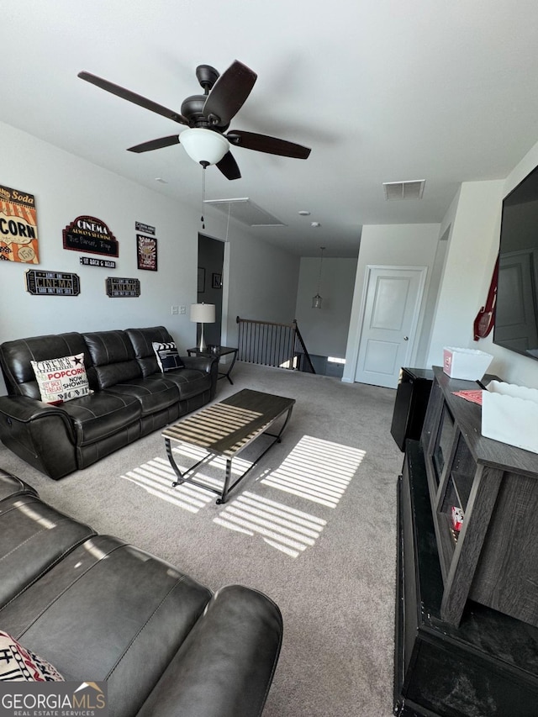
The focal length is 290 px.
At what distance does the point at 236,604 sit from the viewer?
855 mm

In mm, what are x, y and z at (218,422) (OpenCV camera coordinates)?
(-427, 537, 2449)

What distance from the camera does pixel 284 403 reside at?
2.95 m

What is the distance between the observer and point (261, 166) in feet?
9.53

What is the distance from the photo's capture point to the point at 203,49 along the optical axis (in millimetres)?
1578

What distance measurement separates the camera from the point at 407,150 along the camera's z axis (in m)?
2.41

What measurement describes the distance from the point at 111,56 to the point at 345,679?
10.8 ft

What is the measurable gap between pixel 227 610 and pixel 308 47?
7.99 feet

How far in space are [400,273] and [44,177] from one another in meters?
4.81

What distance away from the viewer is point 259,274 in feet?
22.3

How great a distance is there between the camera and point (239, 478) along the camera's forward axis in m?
2.30

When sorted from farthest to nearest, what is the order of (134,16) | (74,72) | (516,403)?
(74,72), (134,16), (516,403)

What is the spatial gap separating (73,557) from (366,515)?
1.75 meters

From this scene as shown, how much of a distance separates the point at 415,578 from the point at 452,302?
9.49 feet

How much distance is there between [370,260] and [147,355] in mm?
3864

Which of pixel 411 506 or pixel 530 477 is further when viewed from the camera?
pixel 411 506

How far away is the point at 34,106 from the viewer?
222 cm

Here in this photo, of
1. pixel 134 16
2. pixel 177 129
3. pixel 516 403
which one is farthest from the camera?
pixel 177 129

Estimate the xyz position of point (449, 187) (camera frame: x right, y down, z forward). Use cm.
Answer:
(190, -180, 306)

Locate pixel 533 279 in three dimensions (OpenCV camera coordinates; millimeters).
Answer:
(1266, -378, 1396)

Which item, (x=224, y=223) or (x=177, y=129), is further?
(x=224, y=223)

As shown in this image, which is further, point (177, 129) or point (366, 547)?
point (177, 129)

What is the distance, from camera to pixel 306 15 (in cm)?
133
